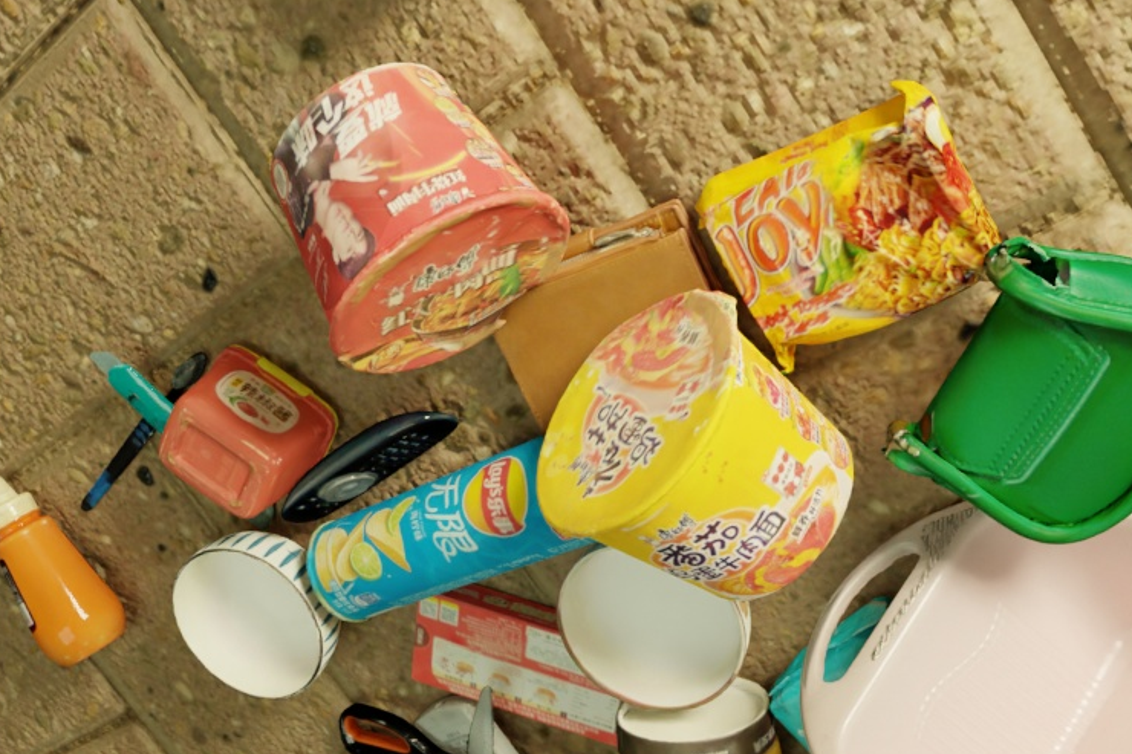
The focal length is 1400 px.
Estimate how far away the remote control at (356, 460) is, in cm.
87.5
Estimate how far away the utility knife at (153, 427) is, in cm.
93.7
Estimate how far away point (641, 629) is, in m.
0.80
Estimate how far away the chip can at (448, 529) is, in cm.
84.7
